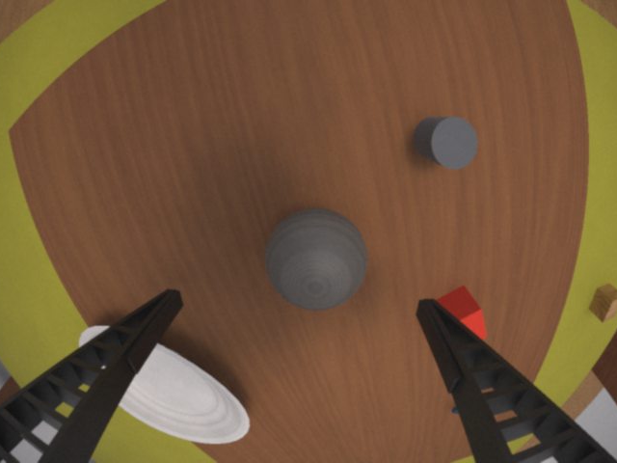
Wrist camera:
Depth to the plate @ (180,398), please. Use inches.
The distance between the lens and the plate @ (180,398) is 7.8 inches.
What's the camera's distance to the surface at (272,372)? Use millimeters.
The surface at (272,372) sits 177 millimeters from the camera.
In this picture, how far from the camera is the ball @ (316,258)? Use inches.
From the viewpoint of this photo, the ball @ (316,258) is 3.7 inches away.
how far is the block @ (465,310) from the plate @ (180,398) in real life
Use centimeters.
The distance separating the plate @ (180,398) and the block @ (465,310) is roughly 23.6 centimeters.
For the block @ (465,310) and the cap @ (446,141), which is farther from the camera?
Of the two, the block @ (465,310) and the cap @ (446,141), the farther is the block.
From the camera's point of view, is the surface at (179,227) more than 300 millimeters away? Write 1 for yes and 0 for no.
0
